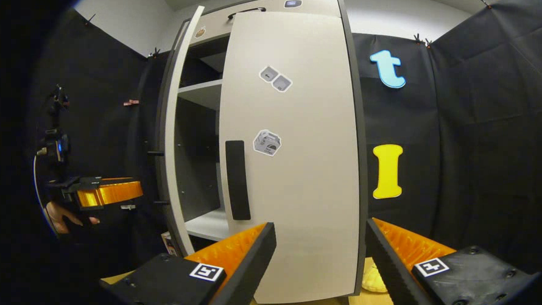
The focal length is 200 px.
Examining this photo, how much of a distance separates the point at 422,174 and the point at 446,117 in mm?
431

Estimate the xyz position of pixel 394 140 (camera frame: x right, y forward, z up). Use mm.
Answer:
(710, 971, 66)

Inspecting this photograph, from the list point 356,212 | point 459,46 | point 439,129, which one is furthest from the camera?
point 439,129

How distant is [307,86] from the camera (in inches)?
14.46

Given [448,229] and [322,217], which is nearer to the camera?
[322,217]

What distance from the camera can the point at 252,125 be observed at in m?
0.379

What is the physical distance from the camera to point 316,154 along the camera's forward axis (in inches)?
14.56

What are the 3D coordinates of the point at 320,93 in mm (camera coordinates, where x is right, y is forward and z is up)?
(95, 365, 134)

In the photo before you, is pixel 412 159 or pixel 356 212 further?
pixel 412 159

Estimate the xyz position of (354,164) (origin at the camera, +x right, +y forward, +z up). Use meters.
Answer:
(0.163, 0.361, -0.030)

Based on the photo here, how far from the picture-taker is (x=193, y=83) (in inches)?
23.24

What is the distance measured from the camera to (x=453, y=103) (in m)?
0.696

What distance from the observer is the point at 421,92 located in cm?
89.1

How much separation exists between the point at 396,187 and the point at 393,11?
1.588 m

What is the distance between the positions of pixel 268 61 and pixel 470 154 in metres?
1.031

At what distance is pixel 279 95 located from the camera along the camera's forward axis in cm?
37.3

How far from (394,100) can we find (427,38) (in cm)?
77.1

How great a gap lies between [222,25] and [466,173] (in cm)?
127.5

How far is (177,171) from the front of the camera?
1.731ft

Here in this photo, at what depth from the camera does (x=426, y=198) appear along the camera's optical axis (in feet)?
2.997

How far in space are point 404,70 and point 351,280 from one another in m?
1.284

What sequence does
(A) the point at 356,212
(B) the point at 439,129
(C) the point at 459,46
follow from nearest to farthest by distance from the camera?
(A) the point at 356,212, (C) the point at 459,46, (B) the point at 439,129

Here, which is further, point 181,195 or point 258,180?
point 181,195
